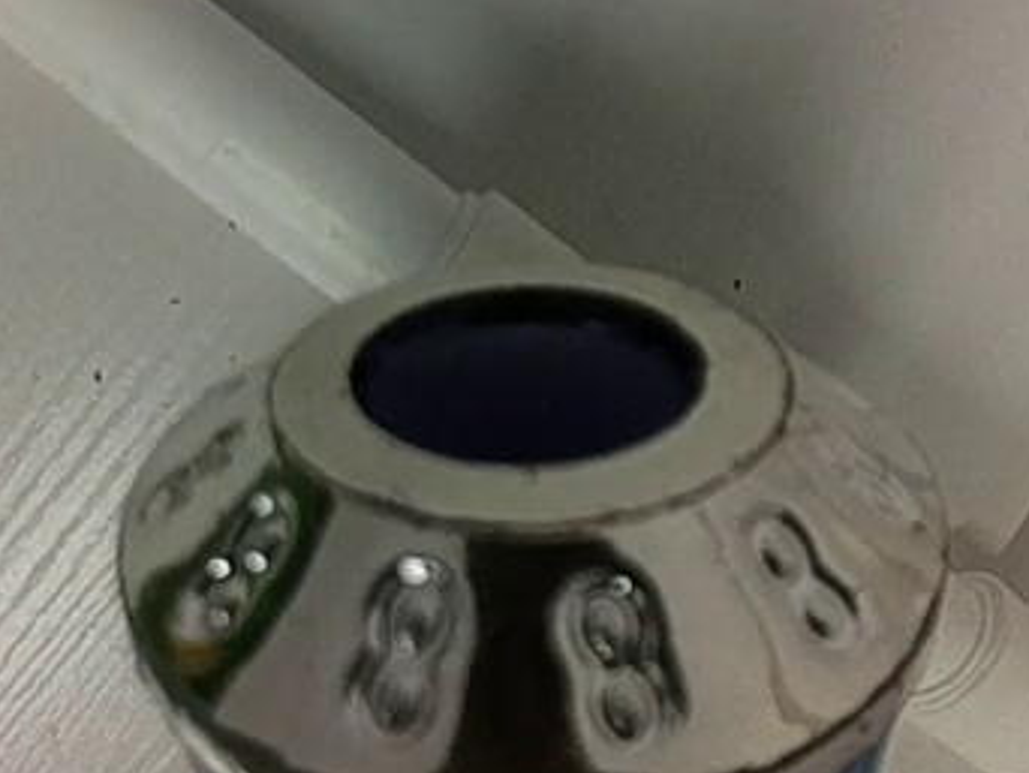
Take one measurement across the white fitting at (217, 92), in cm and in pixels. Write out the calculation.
True size ≈ 2.4 cm
Edge pixels: (162, 164), (256, 43)
Size in the image = √((256 − 162)² + (164 − 43)²) = 153 px
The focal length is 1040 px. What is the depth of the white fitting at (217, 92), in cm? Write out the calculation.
Depth = focal length × true size / size in the image = 1040 × 2.4 / 153 = 16.3 cm
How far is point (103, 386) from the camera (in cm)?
16.7
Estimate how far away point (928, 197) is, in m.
0.207
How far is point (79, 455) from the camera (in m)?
0.166
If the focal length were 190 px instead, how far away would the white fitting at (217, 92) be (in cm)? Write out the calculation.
Depth = focal length × true size / size in the image = 190 × 2.4 / 153 = 3.0 cm
